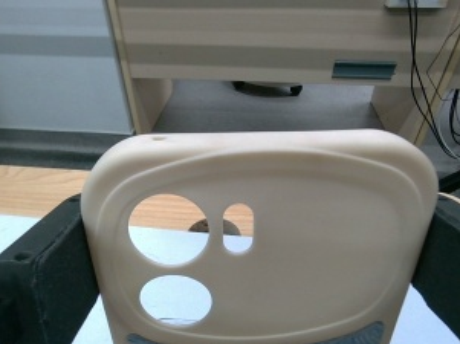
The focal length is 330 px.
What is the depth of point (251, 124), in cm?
164.9
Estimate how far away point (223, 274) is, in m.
0.08
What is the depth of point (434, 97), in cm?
121.0
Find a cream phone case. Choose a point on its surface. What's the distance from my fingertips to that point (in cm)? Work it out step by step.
Where the fingertips would meet: at (250, 202), depth ≈ 11.2 cm
Cream phone case: at (260, 222), depth ≈ 7.8 cm
Ahead = object depth − fingertip depth = 7.8 − 11.2 = -3.4 cm
Right of the fingertips ≈ 0.0 cm
Down from the fingertips ≈ 0.3 cm
Distance = √(ahead² + right² + down²) = √((-3.4)² + 0.0² + 0.3²) = 3.4 cm
